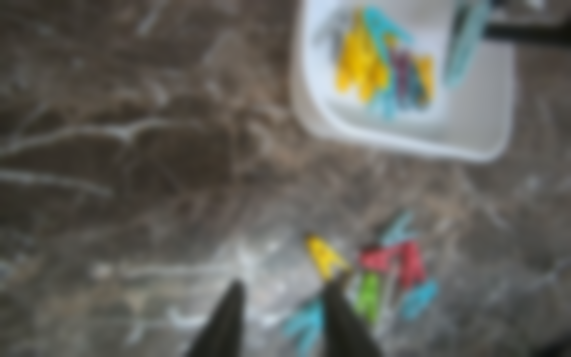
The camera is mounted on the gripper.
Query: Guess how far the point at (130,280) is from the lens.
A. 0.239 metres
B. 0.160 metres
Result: B
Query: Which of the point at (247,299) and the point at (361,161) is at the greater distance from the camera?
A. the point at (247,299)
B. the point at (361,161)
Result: B
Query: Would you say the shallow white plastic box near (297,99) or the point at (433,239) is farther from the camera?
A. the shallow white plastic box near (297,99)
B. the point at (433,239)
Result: B
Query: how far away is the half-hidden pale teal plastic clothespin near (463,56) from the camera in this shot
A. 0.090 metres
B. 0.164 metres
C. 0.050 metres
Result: B
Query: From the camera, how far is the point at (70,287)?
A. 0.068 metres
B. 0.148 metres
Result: B
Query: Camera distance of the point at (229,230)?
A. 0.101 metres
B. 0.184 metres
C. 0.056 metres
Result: B
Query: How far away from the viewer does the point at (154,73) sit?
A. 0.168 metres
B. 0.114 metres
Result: A
